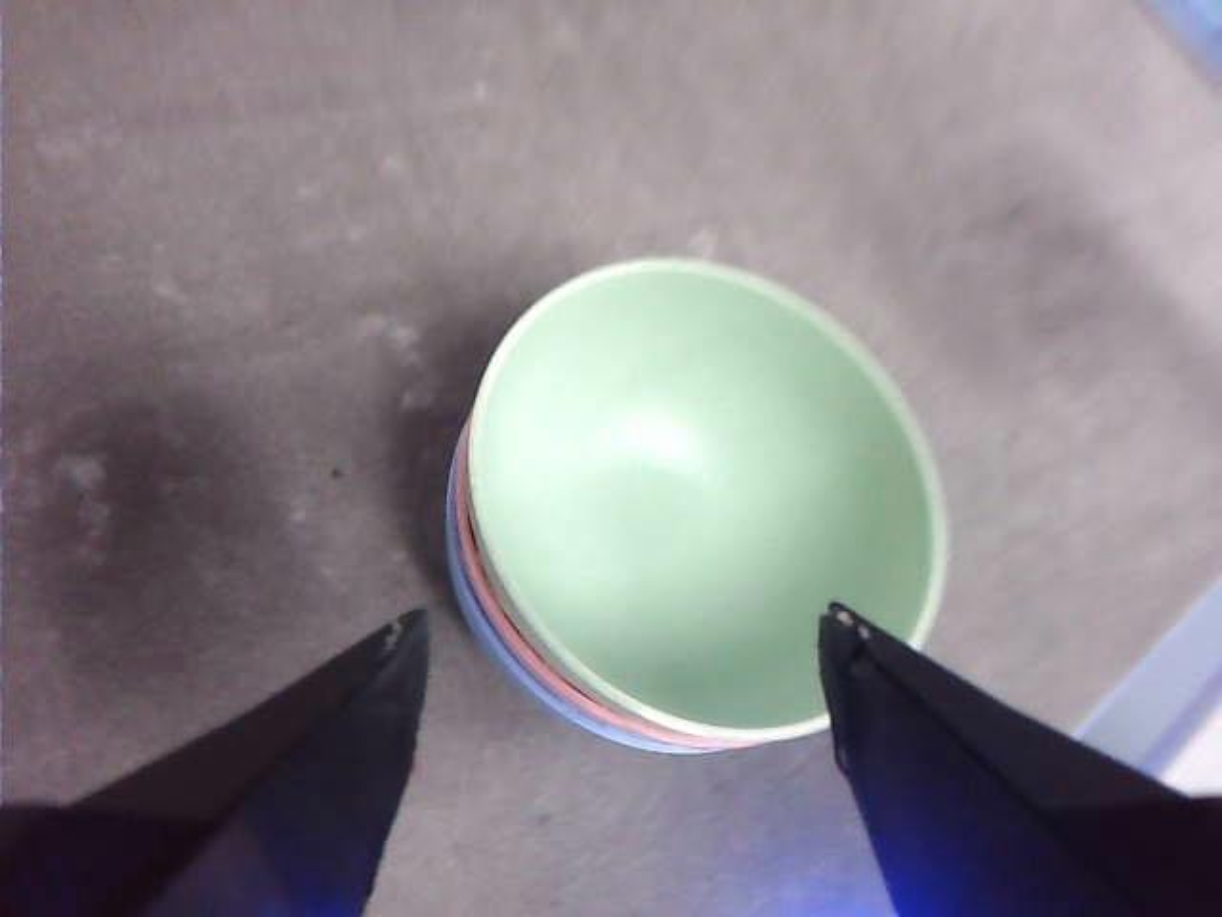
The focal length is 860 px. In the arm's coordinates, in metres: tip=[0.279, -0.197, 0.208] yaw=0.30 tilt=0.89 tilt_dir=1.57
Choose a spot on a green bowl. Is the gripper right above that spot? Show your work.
Green bowl: pixel (701, 467)
Where the gripper would land: (432, 789)
Offset right in the image ≈ 0.090 m
Offset up in the image ≈ 0.121 m
Image right, in the arm's axes = (cos(yaw), sin(yaw)) = (cos(0.30), sin(0.30)) = (0.955, 0.296)
Image up, in the arm's axes = (-sin(yaw), cos(yaw)) = (-0.296, 0.955)
Move = offset right · image right + offset up · image up = 0.090 · (0.955, 0.296) + 0.121 · (-0.296, 0.955) = (0.050, 0.142) m
New position = tip + move = (0.279, -0.197) + (0.050, 0.142) = (0.329, -0.055) m
Distance to move = √(0.050² + 0.142²) = 0.151 m
Lined up (within 0.02 m)? 0.151 ≥ 0.02, so no
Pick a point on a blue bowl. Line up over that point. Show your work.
Blue bowl: pixel (468, 602)
Where the gripper would land: (432, 789)
Offset right in the image ≈ -0.004 m
Offset up in the image ≈ 0.046 m
Image right, in the arm's axes = (cos(yaw), sin(yaw)) = (cos(0.30), sin(0.30)) = (0.955, 0.296)
Image up, in the arm's axes = (-sin(yaw), cos(yaw)) = (-0.296, 0.955)
Move = offset right · image right + offset up · image up = -0.004 · (0.955, 0.296) + 0.046 · (-0.296, 0.955) = (-0.017, 0.043) m
New position = tip + move = (0.279, -0.197) + (-0.017, 0.043) = (0.262, -0.154) m
Distance to move = √((-0.017)² + 0.043²) = 0.046 m
Lined up to begin with (within 0.02 m)? 0.046 ≥ 0.02, so no
